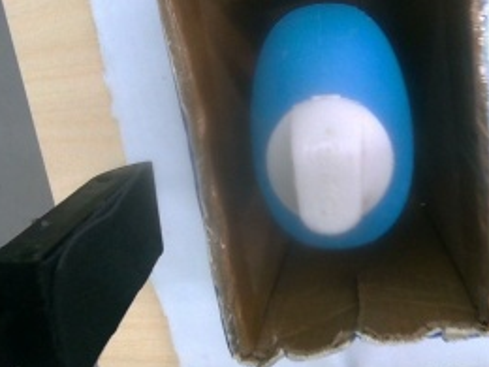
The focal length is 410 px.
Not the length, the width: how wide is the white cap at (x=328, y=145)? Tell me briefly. Something like 3 cm.
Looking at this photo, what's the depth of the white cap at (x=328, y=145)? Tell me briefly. 10 cm from the camera.
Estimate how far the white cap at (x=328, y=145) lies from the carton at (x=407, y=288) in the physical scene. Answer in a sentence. It comes to 10 cm.
